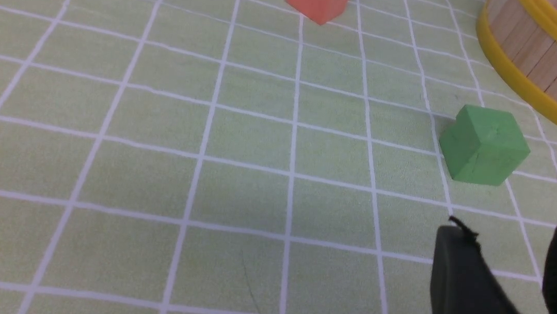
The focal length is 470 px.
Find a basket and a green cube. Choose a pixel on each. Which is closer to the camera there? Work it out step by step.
Basket: at (553, 70), depth: about 35.9 cm
Green cube: at (483, 145), depth: about 27.4 cm
Comparison: 27.4 < 35.9
Closer to the camera: green cube
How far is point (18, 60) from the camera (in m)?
0.246
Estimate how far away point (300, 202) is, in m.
0.245
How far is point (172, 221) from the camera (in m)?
0.214
